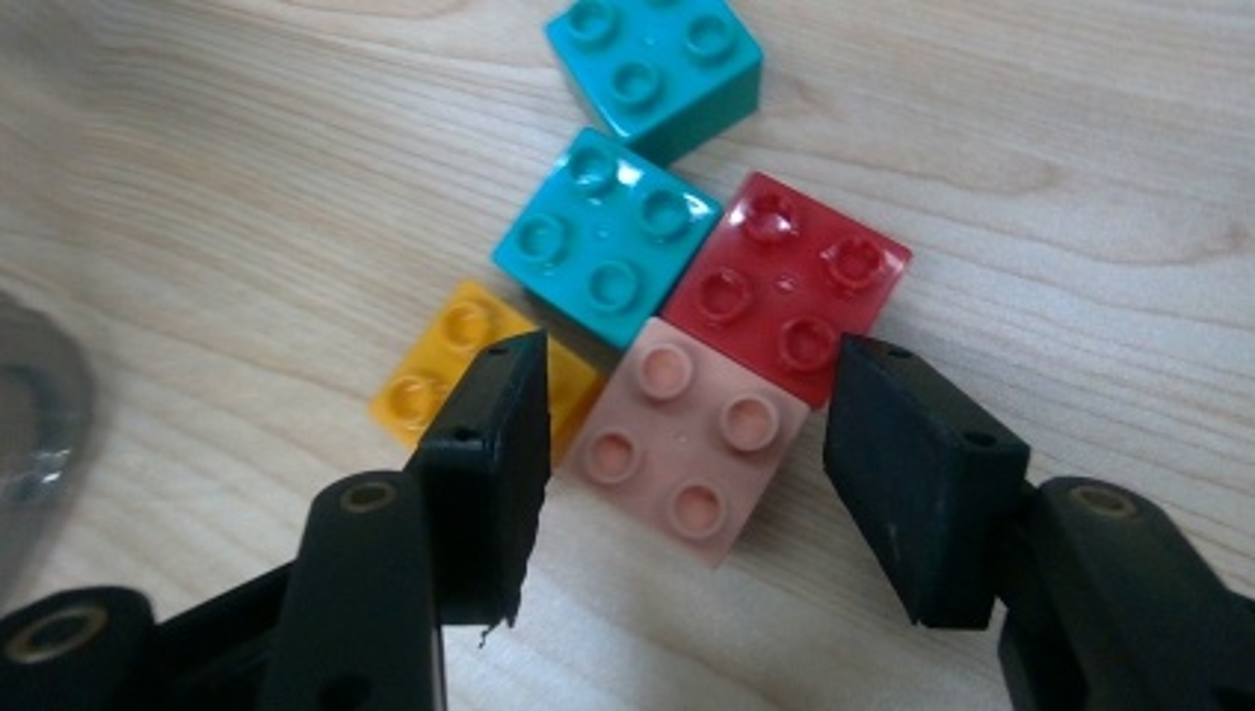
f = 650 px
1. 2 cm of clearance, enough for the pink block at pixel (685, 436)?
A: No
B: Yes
A
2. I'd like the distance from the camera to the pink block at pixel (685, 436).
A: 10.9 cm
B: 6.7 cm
A
